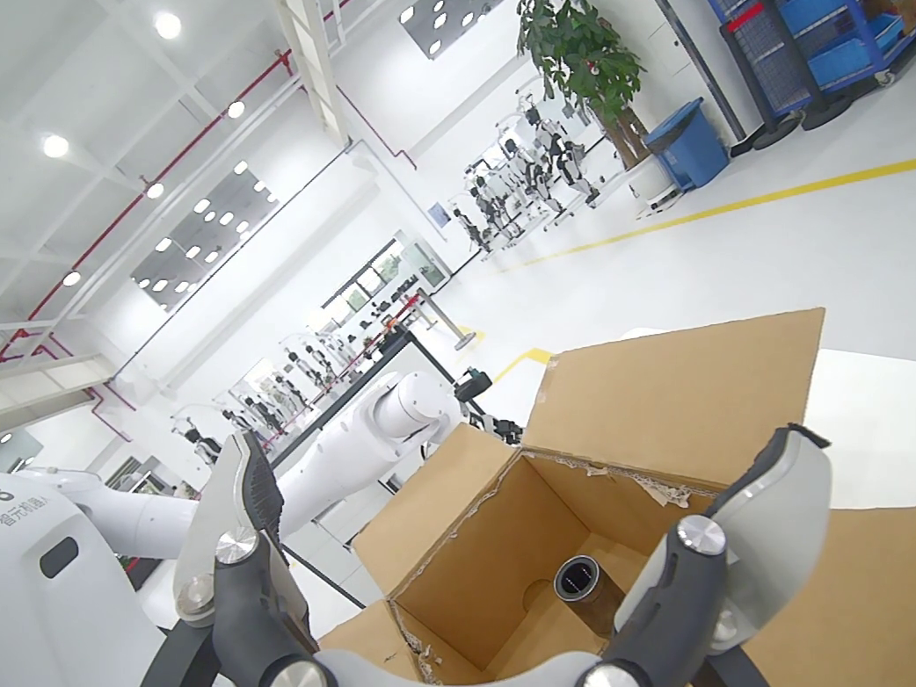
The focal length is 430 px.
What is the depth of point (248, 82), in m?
5.21
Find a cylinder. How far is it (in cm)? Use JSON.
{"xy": [599, 600], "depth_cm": 40.5}
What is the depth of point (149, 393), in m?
6.05
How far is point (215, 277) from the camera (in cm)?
582.9
